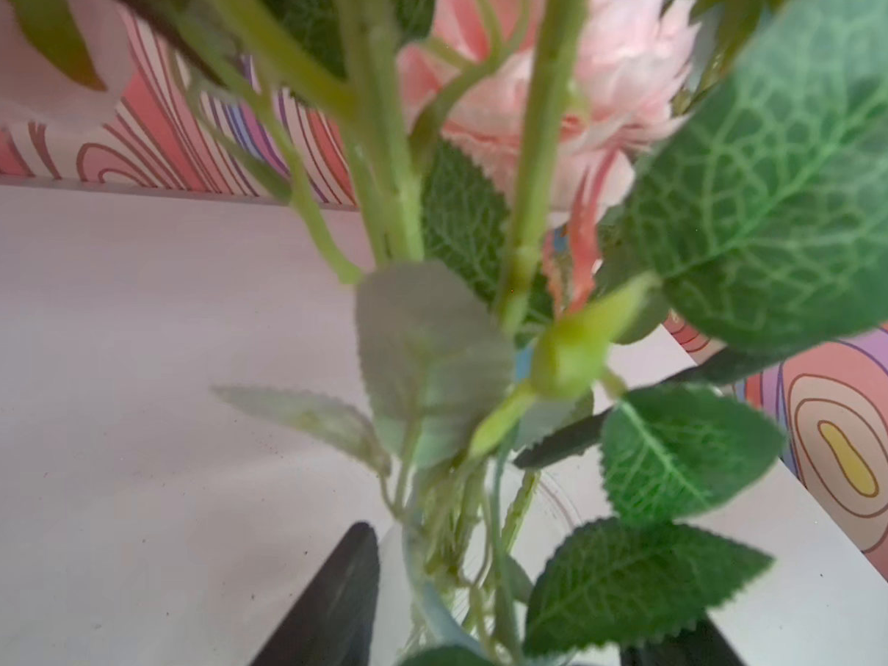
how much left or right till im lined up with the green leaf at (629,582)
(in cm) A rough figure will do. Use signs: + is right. 2
